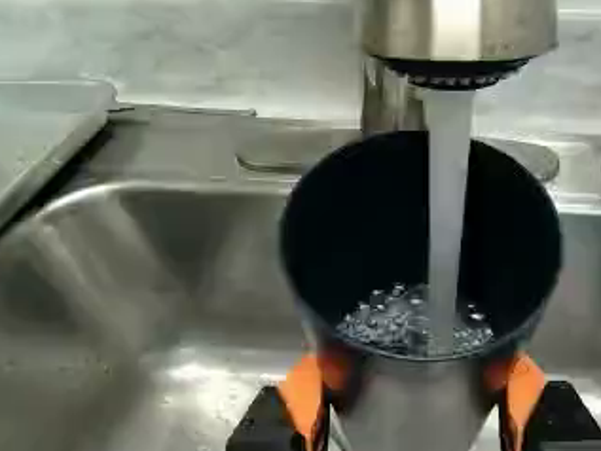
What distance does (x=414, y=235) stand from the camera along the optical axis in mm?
149

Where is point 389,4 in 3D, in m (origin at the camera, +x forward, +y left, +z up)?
(0.112, -0.021, 0.051)

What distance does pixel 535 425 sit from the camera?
11.7 centimetres

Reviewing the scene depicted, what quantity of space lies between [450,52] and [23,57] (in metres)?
0.502

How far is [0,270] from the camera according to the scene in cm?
36.2

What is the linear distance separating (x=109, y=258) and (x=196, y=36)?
0.204 m

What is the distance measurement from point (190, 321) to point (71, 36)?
0.895 feet

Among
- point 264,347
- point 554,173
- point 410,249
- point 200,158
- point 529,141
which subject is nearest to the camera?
point 410,249

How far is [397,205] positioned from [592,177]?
269 mm

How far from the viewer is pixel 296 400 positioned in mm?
154

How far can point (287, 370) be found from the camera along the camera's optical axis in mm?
461

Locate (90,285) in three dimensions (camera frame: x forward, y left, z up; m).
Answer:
(0.417, 0.167, -0.052)

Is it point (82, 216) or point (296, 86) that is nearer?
point (82, 216)

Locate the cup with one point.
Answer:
(412, 427)

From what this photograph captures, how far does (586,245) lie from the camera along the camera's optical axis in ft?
1.025

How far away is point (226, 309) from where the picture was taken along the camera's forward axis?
45.3 centimetres

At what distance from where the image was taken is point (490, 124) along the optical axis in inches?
15.85

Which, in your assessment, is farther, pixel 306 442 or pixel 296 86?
pixel 296 86
